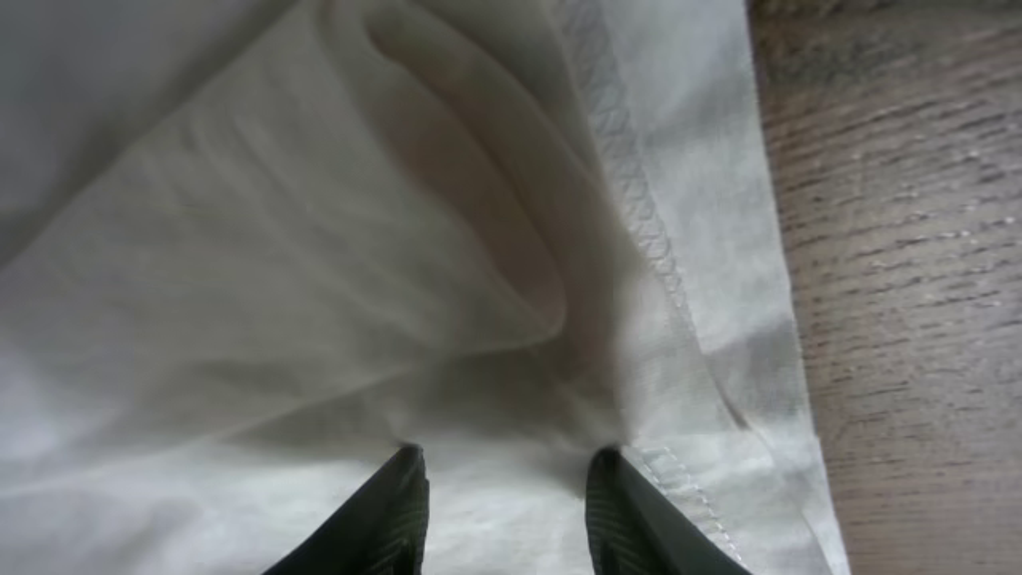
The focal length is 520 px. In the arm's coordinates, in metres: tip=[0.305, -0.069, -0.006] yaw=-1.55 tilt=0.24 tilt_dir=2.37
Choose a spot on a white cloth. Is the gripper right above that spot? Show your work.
White cloth: pixel (353, 270)
Spot straight below the gripper: (509, 455)
Error right in the picture ≈ -0.024 m
Error up in the picture ≈ 0.039 m
Picture right, in the arm's axes = (cos(yaw), sin(yaw)) = (cos(-1.55), sin(-1.55)) = (0.021, -1.000)
Picture up, in the arm's axes = (-sin(yaw), cos(yaw)) = (1.000, 0.021)
Move = error right × picture right + error up × picture up = -0.024 × (0.021, -1.000) + 0.039 × (1.000, 0.021) = (0.038, 0.025) m
Goal = tip + move = (0.305, -0.069) + (0.038, 0.025) = (0.343, -0.044) m
Distance to move = √(0.038² + 0.025²) = 0.045 m
Lined up (within 0.02 m)? 0.045 ≥ 0.02, so no
